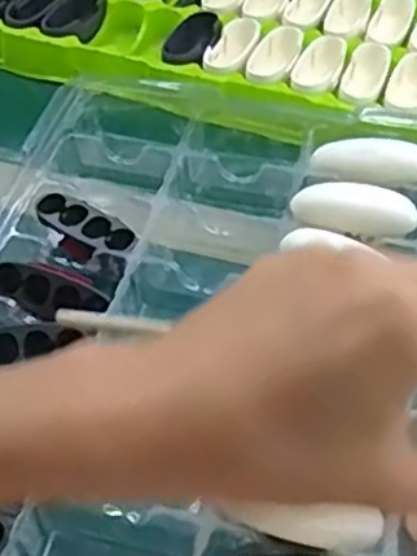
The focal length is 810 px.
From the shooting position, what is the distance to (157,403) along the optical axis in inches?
8.00

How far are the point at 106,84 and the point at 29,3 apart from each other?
14.2cm

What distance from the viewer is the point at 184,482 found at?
199 mm

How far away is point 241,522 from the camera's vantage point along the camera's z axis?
32.1 centimetres

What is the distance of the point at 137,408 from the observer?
0.666 feet

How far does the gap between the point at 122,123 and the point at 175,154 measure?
7.5 cm

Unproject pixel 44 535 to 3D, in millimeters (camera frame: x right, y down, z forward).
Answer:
(-69, 108, 337)

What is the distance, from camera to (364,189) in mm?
434

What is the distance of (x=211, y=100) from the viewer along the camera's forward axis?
52.3 centimetres

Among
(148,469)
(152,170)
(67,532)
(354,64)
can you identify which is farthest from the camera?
(354,64)

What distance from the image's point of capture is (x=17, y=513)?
0.321 meters

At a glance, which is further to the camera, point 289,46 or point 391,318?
point 289,46

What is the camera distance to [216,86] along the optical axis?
527mm

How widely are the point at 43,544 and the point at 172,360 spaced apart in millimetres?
161

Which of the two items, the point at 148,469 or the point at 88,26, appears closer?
the point at 148,469

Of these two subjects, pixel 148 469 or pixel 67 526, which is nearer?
pixel 148 469

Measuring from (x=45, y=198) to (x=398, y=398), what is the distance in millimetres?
294

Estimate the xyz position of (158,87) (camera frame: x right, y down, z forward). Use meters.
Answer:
(-0.033, -0.126, 0.536)

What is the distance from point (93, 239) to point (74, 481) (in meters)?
0.240

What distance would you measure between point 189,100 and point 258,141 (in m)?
0.052

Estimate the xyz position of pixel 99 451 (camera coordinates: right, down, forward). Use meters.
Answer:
(-0.027, 0.043, 0.201)

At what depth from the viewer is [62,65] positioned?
0.575 meters

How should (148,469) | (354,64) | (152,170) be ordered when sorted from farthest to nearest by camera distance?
(354,64)
(152,170)
(148,469)
